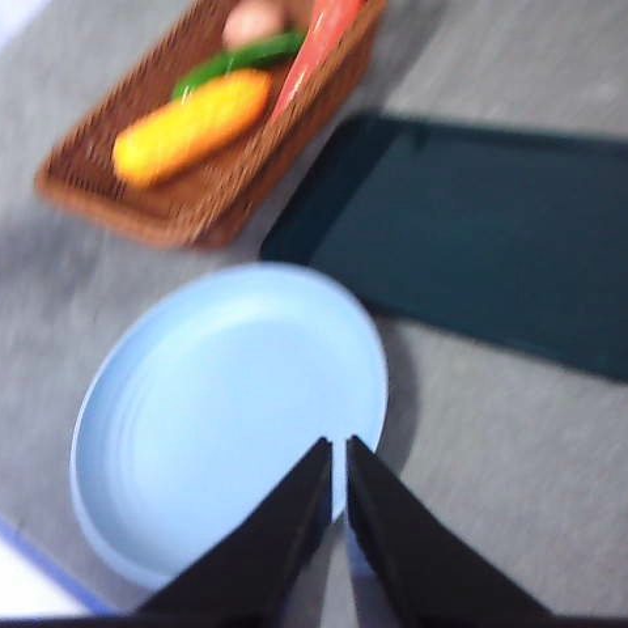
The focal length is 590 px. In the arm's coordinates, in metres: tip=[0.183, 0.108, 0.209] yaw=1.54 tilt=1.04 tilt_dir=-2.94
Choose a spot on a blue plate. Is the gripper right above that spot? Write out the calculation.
Blue plate: at (228, 407)
Going straight down, the gripper lands at: (485, 611)
Offset right in the picture ≈ -0.141 m
Offset up in the picture ≈ 0.120 m
Picture right, in the arm's axes = (cos(yaw), sin(yaw)) = (cos(1.54), sin(1.54)) = (0.031, 1.000)
Picture up, in the arm's axes = (-sin(yaw), cos(yaw)) = (-1.000, 0.031)
Move = offset right * picture right + offset up * picture up = -0.141 * (0.031, 1.000) + 0.120 * (-1.000, 0.031) = (-0.124, -0.137) m
Target = tip + move = (0.183, 0.108) + (-0.124, -0.137) = (0.059, -0.029) m
Distance to move = sqrt((-0.124)^2 + (-0.137)^2) = 0.185 m
Lined up (within 0.02 m)? 0.185 >= 0.02, so no
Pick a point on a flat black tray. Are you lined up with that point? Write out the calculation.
Flat black tray: at (522, 234)
Going straight down, the gripper lands at: (485, 611)
Offset right in the picture ≈ 0.053 m
Offset up in the picture ≈ 0.199 m
Picture right, in the arm's axes = (cos(yaw), sin(yaw)) = (cos(1.54), sin(1.54)) = (0.031, 1.000)
Picture up, in the arm's axes = (-sin(yaw), cos(yaw)) = (-1.000, 0.031)
Move = offset right * picture right + offset up * picture up = 0.053 * (0.031, 1.000) + 0.199 * (-1.000, 0.031) = (-0.197, 0.059) m
Target = tip + move = (0.183, 0.108) + (-0.197, 0.059) = (-0.014, 0.167) m
Distance to move = sqrt((-0.197)^2 + 0.059^2) = 0.206 m
Lined up (within 0.02 m)? 0.206 >= 0.02, so no
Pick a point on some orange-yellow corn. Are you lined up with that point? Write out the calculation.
Orange-yellow corn: at (191, 126)
Going straight down, the gripper lands at: (485, 611)
Offset right in the picture ≈ -0.163 m
Offset up in the picture ≈ 0.330 m
Picture right, in the arm's axes = (cos(yaw), sin(yaw)) = (cos(1.54), sin(1.54)) = (0.031, 1.000)
Picture up, in the arm's axes = (-sin(yaw), cos(yaw)) = (-1.000, 0.031)
Move = offset right * picture right + offset up * picture up = -0.163 * (0.031, 1.000) + 0.330 * (-1.000, 0.031) = (-0.335, -0.153) m
Target = tip + move = (0.183, 0.108) + (-0.335, -0.153) = (-0.152, -0.045) m
Distance to move = sqrt((-0.335)^2 + (-0.153)^2) = 0.368 m
Lined up (within 0.02 m)? 0.368 >= 0.02, so no
